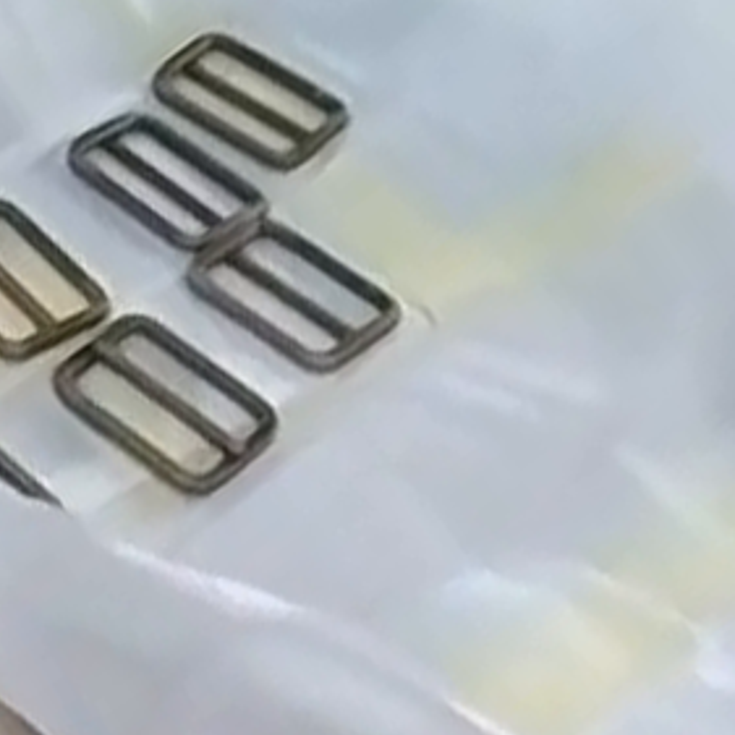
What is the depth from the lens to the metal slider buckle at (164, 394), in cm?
42.2
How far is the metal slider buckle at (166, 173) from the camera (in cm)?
46.8
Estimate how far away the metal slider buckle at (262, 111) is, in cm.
48.6
